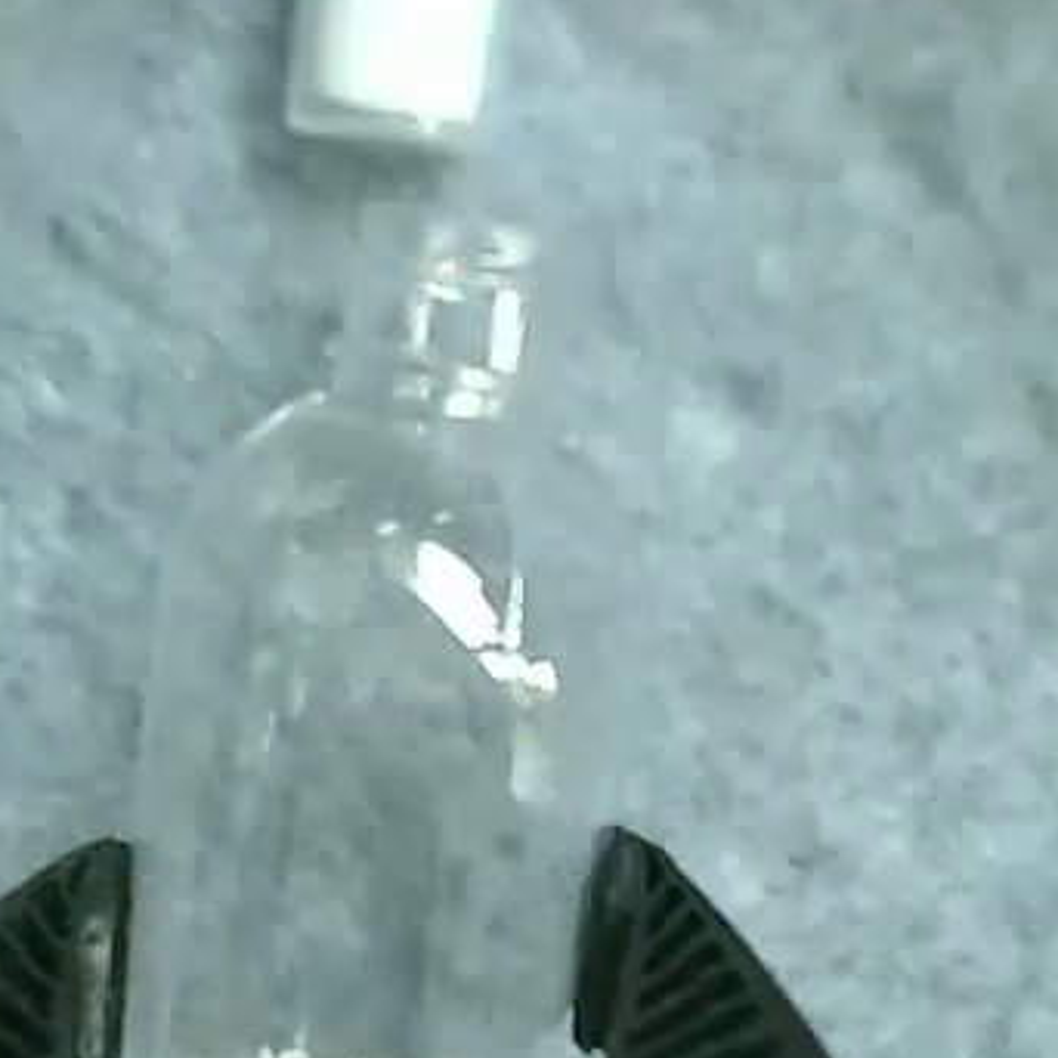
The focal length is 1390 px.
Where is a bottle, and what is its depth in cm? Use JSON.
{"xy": [351, 966], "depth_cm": 14.9}
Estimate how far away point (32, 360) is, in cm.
13.1
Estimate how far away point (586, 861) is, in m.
0.146
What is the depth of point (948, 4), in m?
0.125
